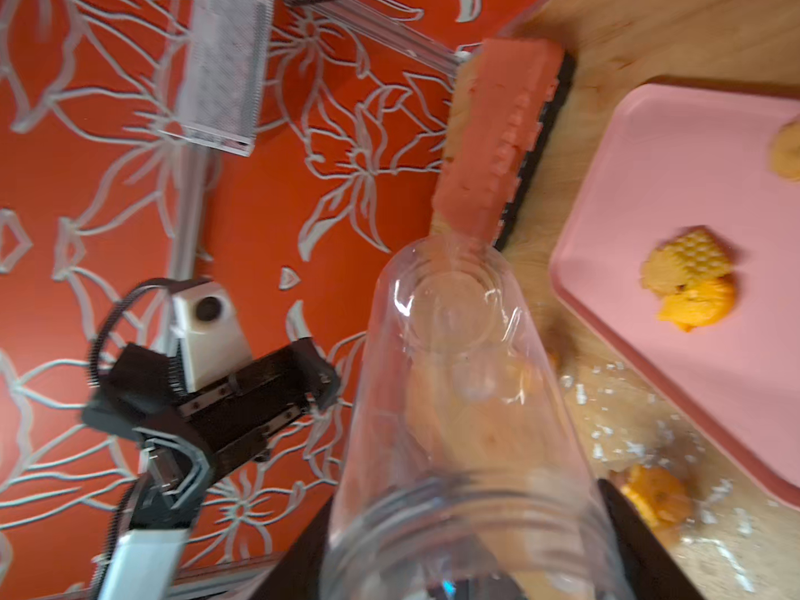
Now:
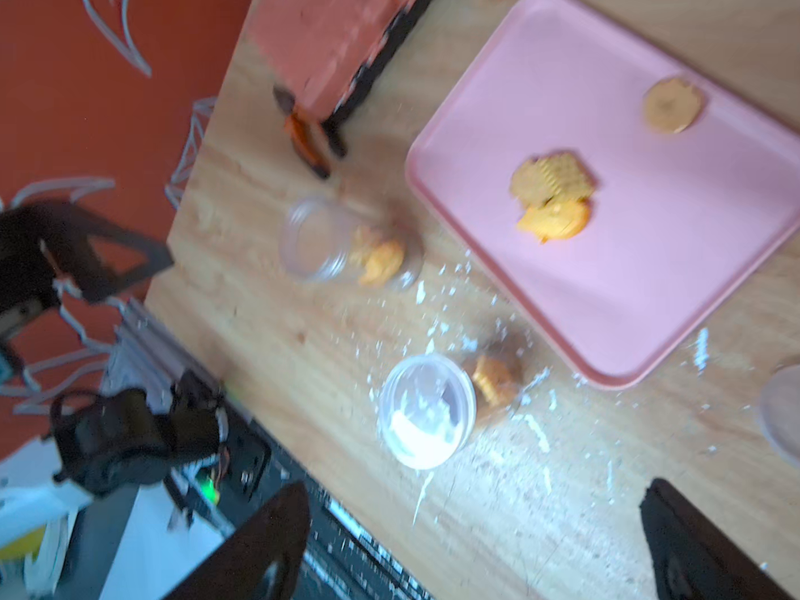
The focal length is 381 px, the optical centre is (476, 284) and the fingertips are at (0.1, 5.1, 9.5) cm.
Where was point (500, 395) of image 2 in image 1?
[661, 514]
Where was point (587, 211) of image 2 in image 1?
[733, 290]
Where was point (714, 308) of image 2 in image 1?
out of view
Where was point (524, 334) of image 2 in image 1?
[692, 438]
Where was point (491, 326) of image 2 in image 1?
[654, 429]
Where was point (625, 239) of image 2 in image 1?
[792, 315]
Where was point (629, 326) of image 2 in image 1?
out of view
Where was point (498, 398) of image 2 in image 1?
[659, 518]
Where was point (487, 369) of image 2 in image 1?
[643, 482]
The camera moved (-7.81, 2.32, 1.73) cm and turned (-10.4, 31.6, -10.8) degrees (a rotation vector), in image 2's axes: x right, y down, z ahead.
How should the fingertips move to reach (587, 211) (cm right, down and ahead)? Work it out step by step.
Same point in image 1: (733, 290)
Lens distortion: small
With the camera's turn undone = (733, 290) rotated by (10.4, -31.6, 10.8) degrees = (495, 246)
Parallax in x = 495 - 587 = -92 px
Pixels from centre = 495 - 476 = 19 px
Depth = (focal length · move right - pixels from centre · move ahead) / parallax = (381 · (-7.81) - 19 · 1.73) / (-92) = (-2975.61 - 32.87) / (-92) = -3008.48 / (-92) = 32.7 cm
Right of the camera ≈ 9.5 cm
Down from the camera ≈ -5.8 cm
Offset = (right, down, depth) - fingertips = (9.5, -5.8, 32.7) - (0.1, 5.1, 9.5) = (9.4, -10.9, 23.2) cm
Between the fingers? no
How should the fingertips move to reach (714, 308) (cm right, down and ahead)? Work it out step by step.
Same point in image 1: out of view, so can't triangulate
Depth by eye ≈ 28.0 cm
Right of the camera ≈ 17.5 cm
Down from the camera ≈ 1.6 cm
Offset = (right, down, depth) - fingertips = (17.5, 1.6, 28.0) - (0.1, 5.1, 9.5) = (17.4, -3.5, 18.5) cm
Between the fingers? no
